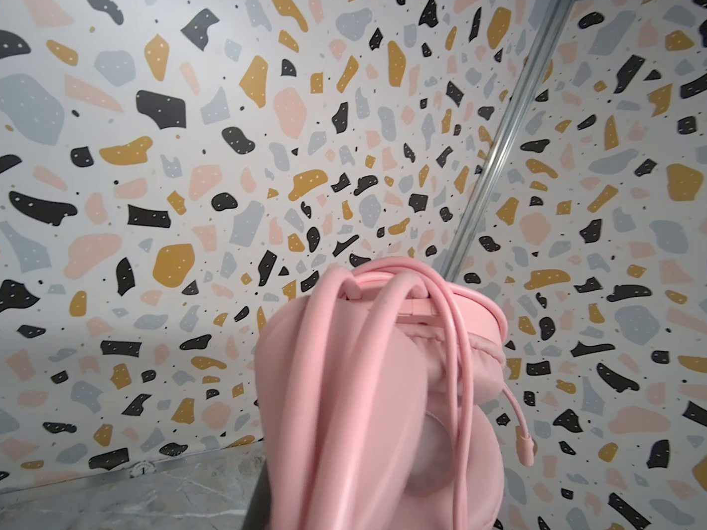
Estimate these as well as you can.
camera distance: the spot at (644, 451) less than the spot at (212, 186)? No.
What depth would a depth sensor at the camera report for the spot at (98, 154) in inches? 13.7
Looking at this photo, what's the depth of the spot at (102, 294) in inches? 15.5
What's the camera depth reading for the spot at (42, 287) in inches? 13.7
What's the camera's distance to the spot at (455, 130) in inches? 28.6
From this vantage point, how far off is the spot at (68, 174) in inches? 13.2
Length of the straight line joining the spot at (455, 130) and the spot at (42, 287) in inches? 29.1
What is the true 3D distance from the spot at (102, 294) to the spot at (212, 186) in inches? 7.8
